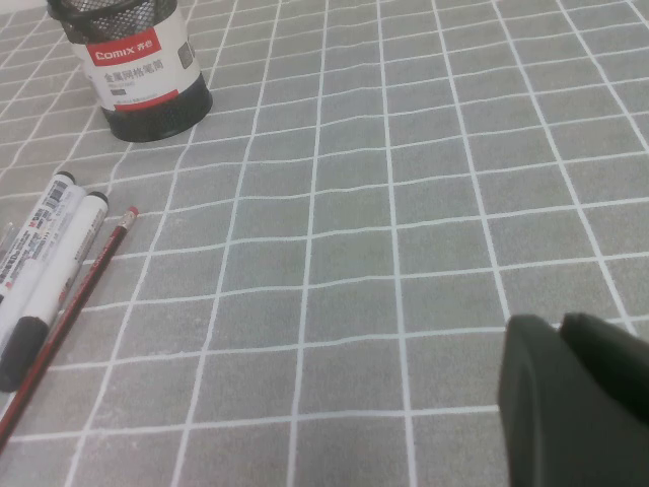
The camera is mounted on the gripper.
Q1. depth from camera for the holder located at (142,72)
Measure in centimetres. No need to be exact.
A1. 44 centimetres

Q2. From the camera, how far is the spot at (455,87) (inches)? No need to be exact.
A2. 17 inches

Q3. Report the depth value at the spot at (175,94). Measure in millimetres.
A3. 459 millimetres

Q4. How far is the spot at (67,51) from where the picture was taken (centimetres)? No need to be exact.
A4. 65 centimetres

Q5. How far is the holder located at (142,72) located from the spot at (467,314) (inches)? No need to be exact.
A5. 11 inches

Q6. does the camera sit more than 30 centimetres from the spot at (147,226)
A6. yes

